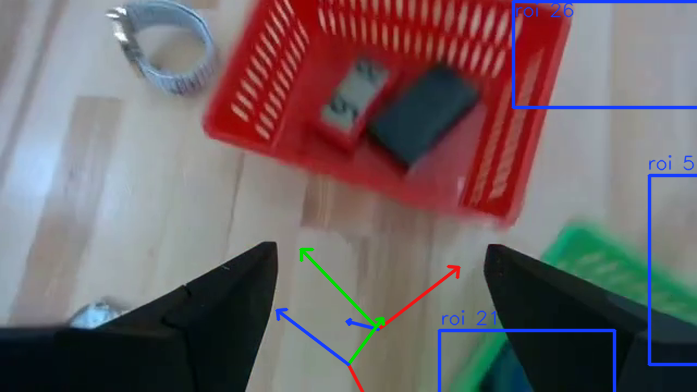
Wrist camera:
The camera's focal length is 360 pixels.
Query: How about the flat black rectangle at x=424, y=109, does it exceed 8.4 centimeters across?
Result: No.
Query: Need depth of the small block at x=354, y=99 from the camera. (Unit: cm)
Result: The small block at x=354, y=99 sits about 21.3 centimeters away.
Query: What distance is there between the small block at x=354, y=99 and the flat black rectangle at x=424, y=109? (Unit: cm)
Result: They're about 4.2 centimeters apart.
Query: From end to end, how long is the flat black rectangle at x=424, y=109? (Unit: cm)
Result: Probably 6.2 centimeters.
